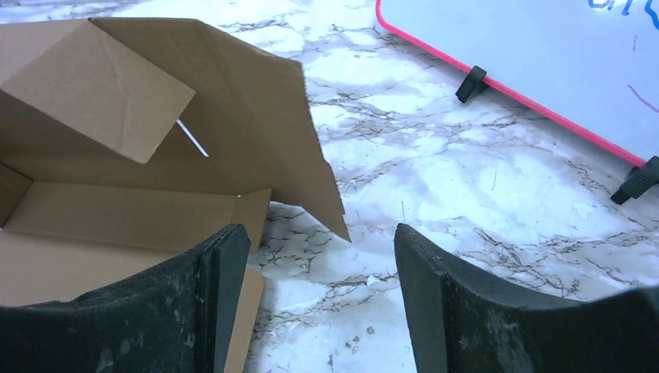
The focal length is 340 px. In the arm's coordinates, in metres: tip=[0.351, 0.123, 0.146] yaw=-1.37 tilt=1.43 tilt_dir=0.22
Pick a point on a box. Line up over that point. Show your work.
Box: at (122, 188)
Where the gripper would land: (354, 301)
Gap right in the picture ≈ -0.238 m
Gap up in the picture ≈ 0.123 m
Picture right, in the arm's axes = (cos(yaw), sin(yaw)) = (cos(-1.37), sin(-1.37)) = (0.199, -0.980)
Picture up, in the arm's axes = (-sin(yaw), cos(yaw)) = (0.980, 0.199)
Move = gap right × picture right + gap up × picture up = -0.238 × (0.199, -0.980) + 0.123 × (0.980, 0.199) = (0.073, 0.258) m
Goal = tip + move = (0.351, 0.123) + (0.073, 0.258) = (0.424, 0.381) m
Length of the move = √(0.073² + 0.258²) = 0.268 m
Lined up to begin with (within 0.02 m)? 0.268 ≥ 0.02, so no
